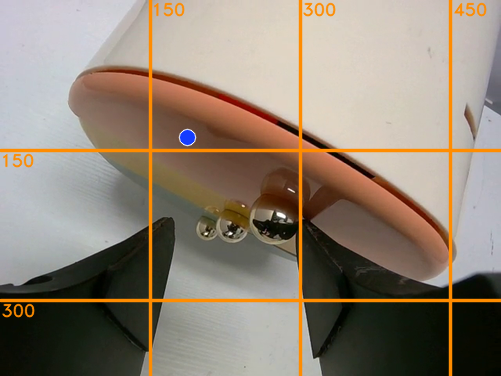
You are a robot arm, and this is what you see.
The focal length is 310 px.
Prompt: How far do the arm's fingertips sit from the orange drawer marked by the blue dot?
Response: 5 centimeters.

